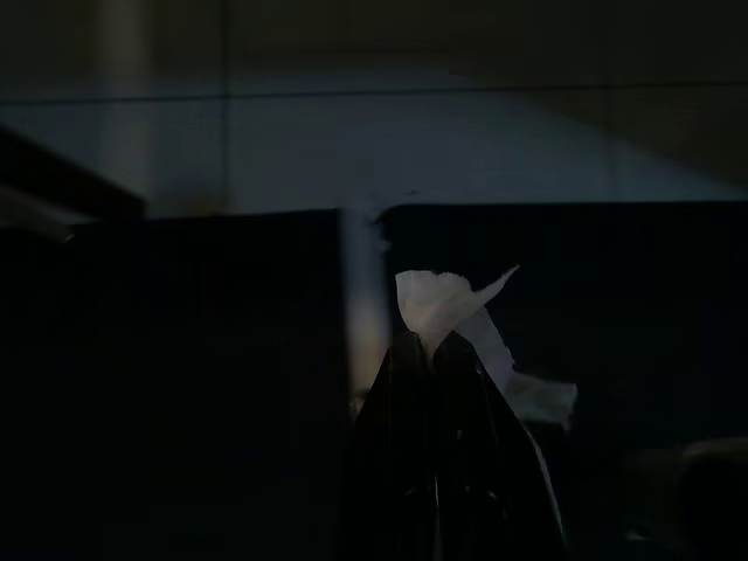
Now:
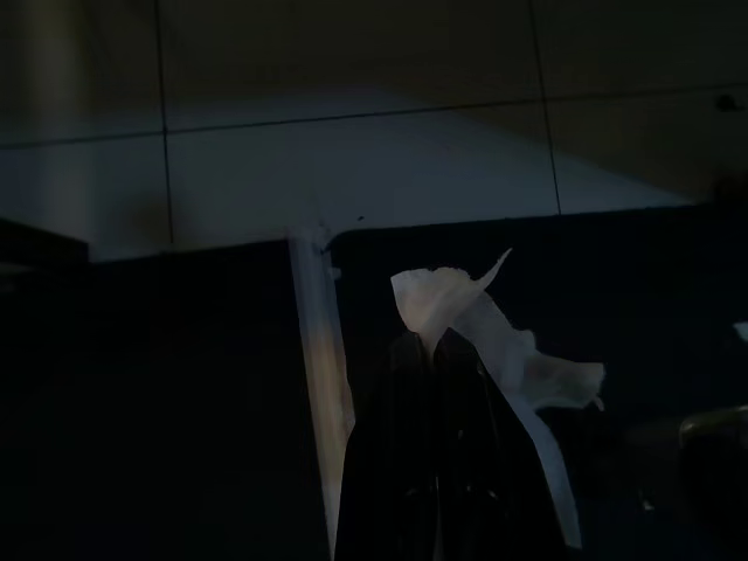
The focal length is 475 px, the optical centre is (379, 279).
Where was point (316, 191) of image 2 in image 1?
[370, 163]
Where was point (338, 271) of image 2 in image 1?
[388, 244]
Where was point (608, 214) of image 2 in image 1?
[661, 207]
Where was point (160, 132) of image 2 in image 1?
[221, 96]
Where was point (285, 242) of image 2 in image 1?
[335, 212]
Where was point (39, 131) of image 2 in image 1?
[102, 89]
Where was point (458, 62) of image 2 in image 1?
[519, 45]
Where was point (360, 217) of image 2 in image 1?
[413, 193]
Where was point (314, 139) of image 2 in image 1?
[371, 113]
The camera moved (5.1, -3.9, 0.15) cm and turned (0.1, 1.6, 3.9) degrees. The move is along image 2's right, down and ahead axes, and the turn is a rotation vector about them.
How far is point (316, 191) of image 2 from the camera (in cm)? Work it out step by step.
In image 1: (370, 163)
Lens distortion: small
Corrected for the turn = (370, 163) rotated by (-0.1, -1.6, -3.9) degrees = (349, 165)
Parallax in x = 349 − 316 = 33 px
Pixels from centre = 349 − 379 = -30 px
Depth = (focal length × move right − pixels from centre × move ahead) / parallax = (475 × 5.1 − (-30) × 0.15) / 33 = (2422.5 − (-4.5)) / 33 = 2427 / 33 = 73.5 cm
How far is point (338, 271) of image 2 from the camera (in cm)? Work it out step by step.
In image 1: (388, 244)
Lens distortion: small
Corrected for the turn = (388, 244) rotated by (-0.1, -1.6, -3.9) degrees = (372, 245)
Parallax in x = 372 − 338 = 34 px
Pixels from centre = 372 − 379 = -7 px
Depth = (focal length × move right − pixels from centre × move ahead) / parallax = (475 × 5.1 − (-7) × 0.15) / 34 = (2422.5 − (-1.05)) / 34 = 2423.55 / 34 = 71.3 cm
